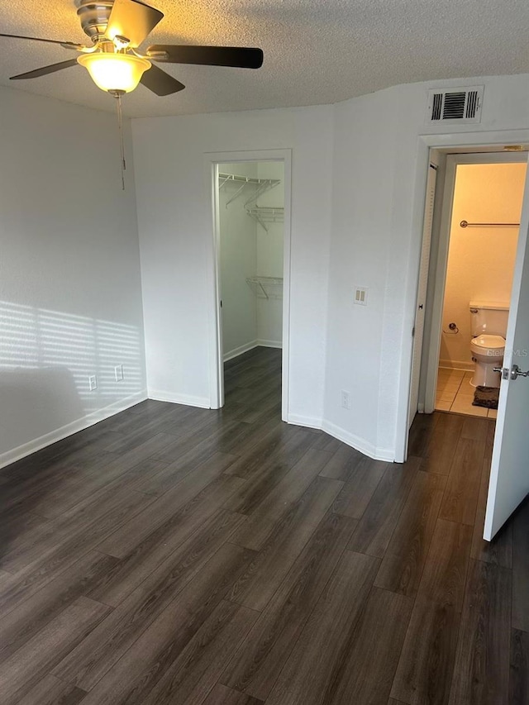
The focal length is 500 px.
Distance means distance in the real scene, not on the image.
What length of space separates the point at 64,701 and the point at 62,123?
349 cm

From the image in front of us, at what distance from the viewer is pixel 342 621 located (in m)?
2.14

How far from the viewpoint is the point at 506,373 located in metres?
2.37

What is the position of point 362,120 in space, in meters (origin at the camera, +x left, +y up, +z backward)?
(-0.64, 1.53, -3.28)

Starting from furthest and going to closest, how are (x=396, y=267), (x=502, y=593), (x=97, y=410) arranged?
(x=97, y=410) > (x=396, y=267) > (x=502, y=593)

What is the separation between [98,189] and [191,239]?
82 cm

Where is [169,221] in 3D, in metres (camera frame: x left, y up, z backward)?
(0.82, 1.13, -4.30)

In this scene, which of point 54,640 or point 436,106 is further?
point 436,106

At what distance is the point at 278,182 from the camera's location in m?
6.15

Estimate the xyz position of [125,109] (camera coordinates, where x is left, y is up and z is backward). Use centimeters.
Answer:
(107, 186, -381)

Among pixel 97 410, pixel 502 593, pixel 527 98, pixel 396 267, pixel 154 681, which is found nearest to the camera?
pixel 154 681

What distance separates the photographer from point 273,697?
1.79 metres

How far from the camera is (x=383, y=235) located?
327cm

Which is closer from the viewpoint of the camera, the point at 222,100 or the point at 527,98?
the point at 527,98

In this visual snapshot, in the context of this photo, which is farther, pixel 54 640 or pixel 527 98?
pixel 527 98

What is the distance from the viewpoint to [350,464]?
3.50 meters

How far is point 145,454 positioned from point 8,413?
0.98 m

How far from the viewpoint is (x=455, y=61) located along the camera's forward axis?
254 centimetres

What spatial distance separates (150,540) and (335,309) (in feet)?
6.78

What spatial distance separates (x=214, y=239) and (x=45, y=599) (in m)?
2.87

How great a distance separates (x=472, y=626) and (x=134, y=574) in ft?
5.07

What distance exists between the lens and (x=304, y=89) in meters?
3.12

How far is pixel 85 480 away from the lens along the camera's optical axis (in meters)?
3.29
